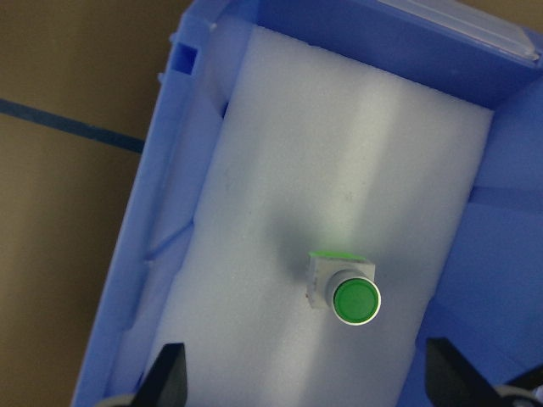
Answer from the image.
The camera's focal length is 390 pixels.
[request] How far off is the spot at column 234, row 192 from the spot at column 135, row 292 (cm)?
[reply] About 11.9cm.
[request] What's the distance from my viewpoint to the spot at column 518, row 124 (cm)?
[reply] About 25.6cm.
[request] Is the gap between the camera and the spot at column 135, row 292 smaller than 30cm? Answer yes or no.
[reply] Yes.
